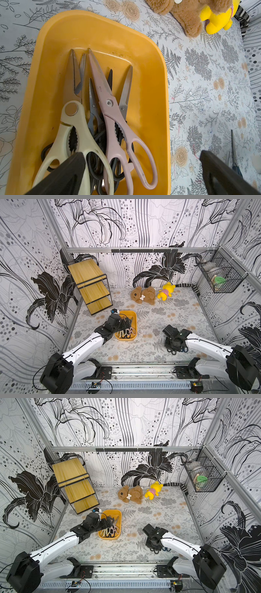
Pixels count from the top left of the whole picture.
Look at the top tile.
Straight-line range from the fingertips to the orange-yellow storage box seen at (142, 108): 135 mm.
